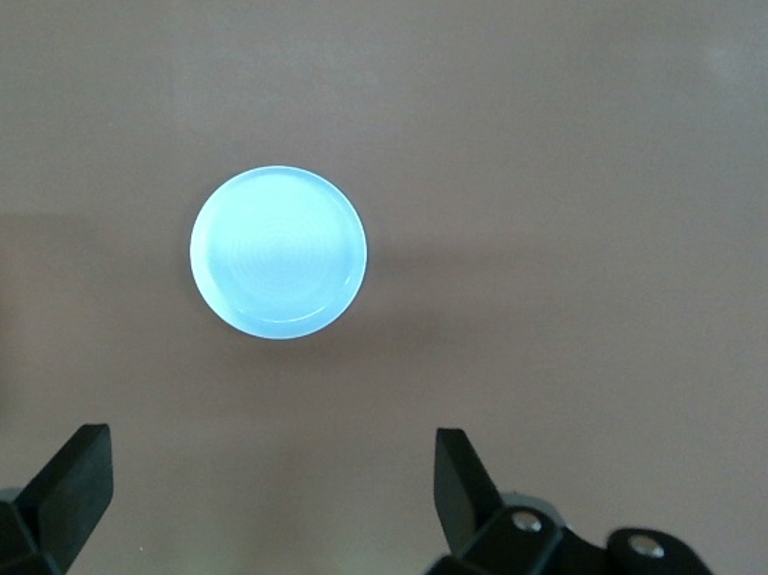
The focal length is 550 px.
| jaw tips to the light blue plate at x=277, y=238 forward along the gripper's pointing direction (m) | 0.430 |
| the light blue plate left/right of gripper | left |
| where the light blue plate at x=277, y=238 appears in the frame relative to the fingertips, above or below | above |
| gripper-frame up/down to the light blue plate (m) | up 0.012 |
